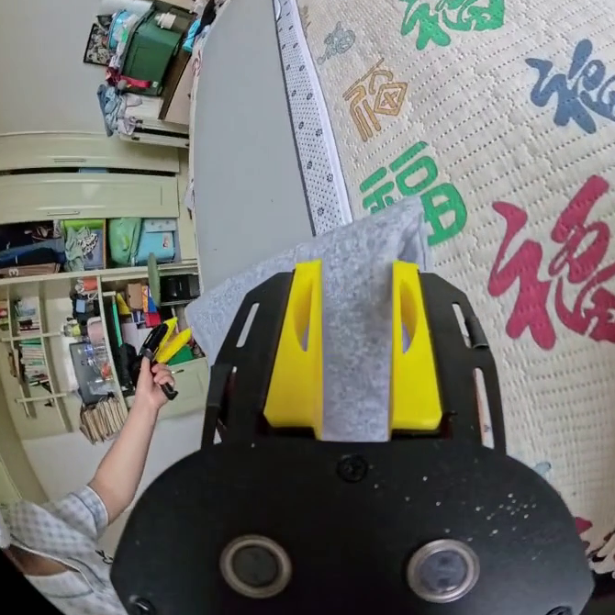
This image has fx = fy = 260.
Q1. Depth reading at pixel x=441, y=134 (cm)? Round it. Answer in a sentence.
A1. Its depth is about 21 cm.

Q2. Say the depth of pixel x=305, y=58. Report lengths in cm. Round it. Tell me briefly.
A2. Looks like 34 cm.

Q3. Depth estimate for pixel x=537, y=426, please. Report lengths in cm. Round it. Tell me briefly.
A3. Maybe 19 cm.

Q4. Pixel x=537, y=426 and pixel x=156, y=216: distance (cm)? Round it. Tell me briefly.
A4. Approximately 346 cm.

